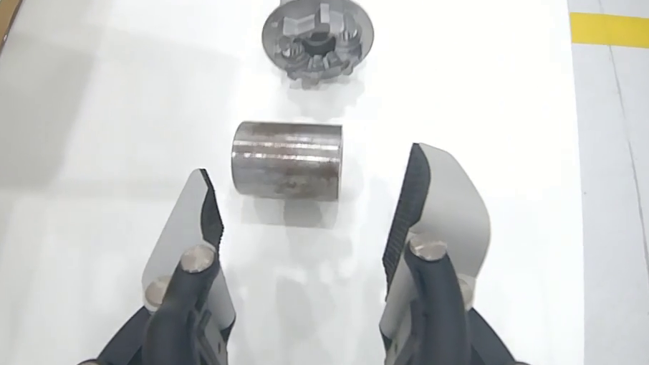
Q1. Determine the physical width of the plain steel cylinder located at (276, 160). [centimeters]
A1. 4.9 centimeters

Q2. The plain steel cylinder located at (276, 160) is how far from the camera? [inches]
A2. 6.2 inches

